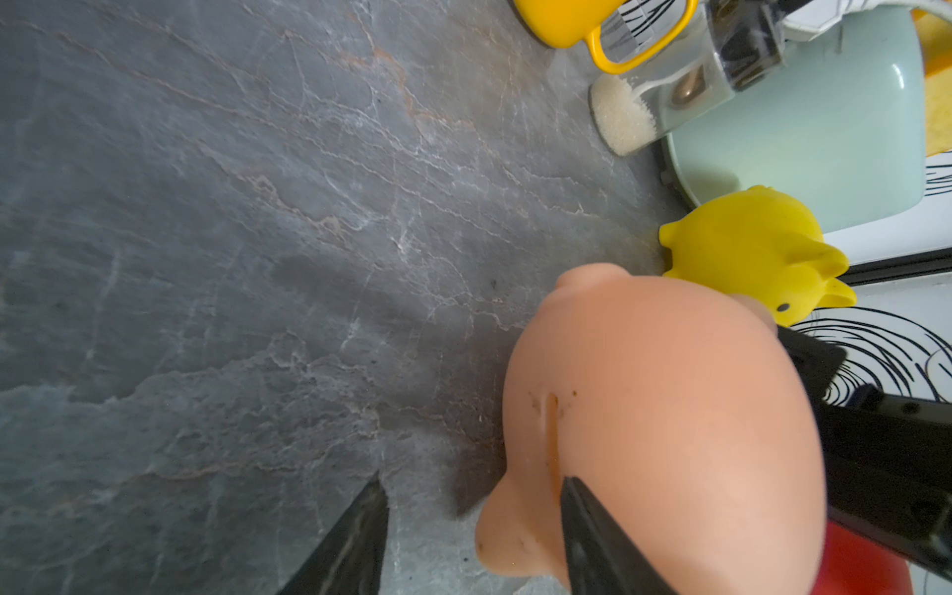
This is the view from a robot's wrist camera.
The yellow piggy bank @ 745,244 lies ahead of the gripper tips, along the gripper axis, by 18.1 centimetres.
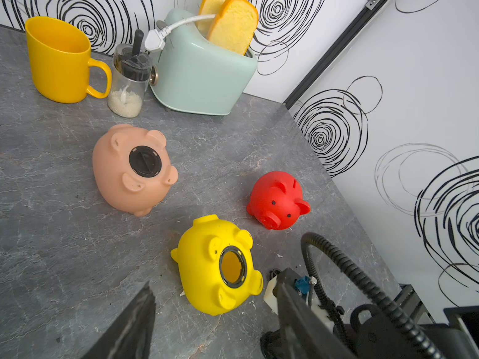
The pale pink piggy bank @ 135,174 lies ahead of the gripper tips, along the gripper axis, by 17.3 centimetres.
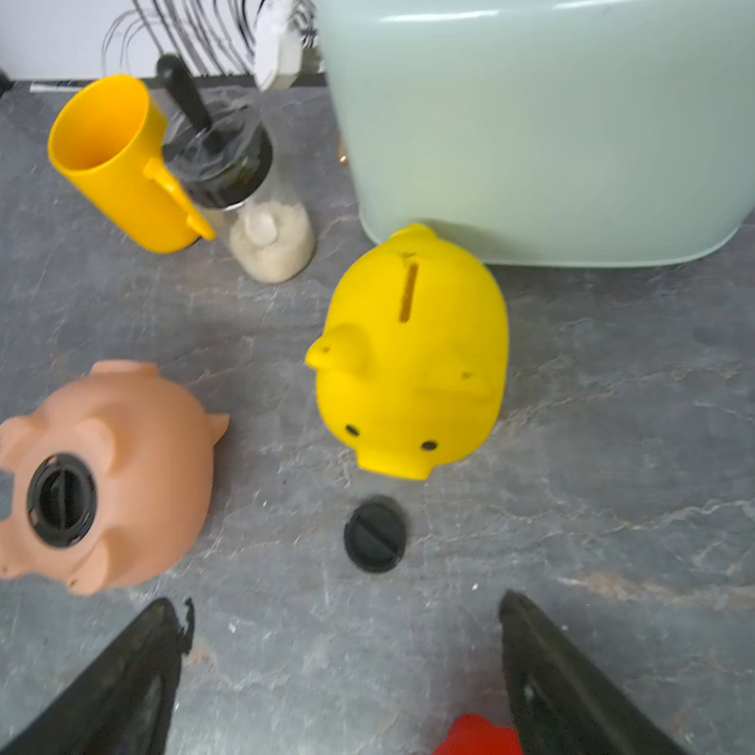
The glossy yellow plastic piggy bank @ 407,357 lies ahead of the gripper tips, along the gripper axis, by 10.0 centimetres.
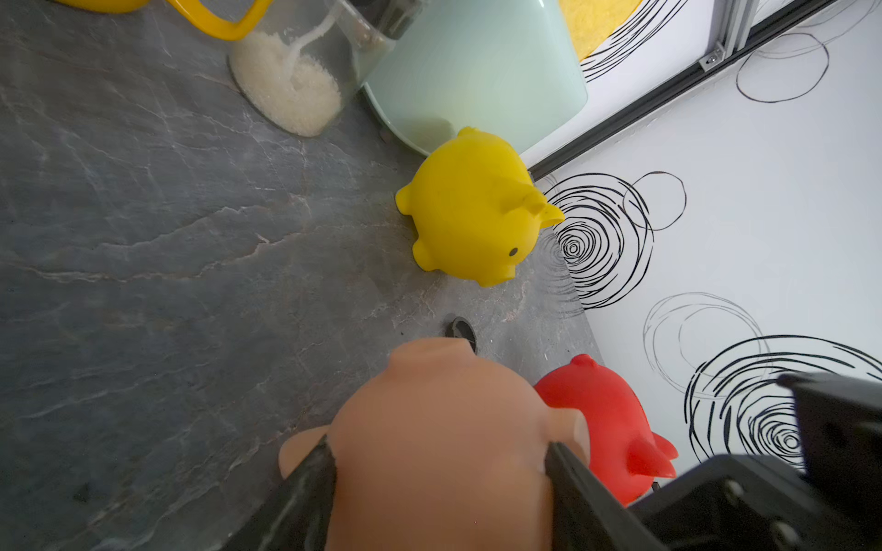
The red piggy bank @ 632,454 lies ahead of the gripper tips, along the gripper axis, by 9.5 centimetres.
